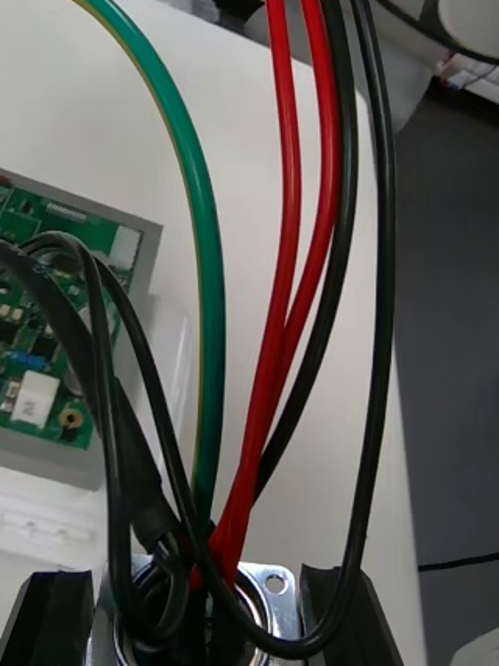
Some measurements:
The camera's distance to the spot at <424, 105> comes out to 2.6 m.
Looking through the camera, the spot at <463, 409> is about 1.6 m away.
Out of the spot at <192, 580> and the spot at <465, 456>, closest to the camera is the spot at <192, 580>.
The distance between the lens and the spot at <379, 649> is 0.1 m.
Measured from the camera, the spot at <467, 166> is 2.4 m away.
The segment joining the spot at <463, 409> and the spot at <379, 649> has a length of 1.6 m.
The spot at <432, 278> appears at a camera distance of 1.9 m.
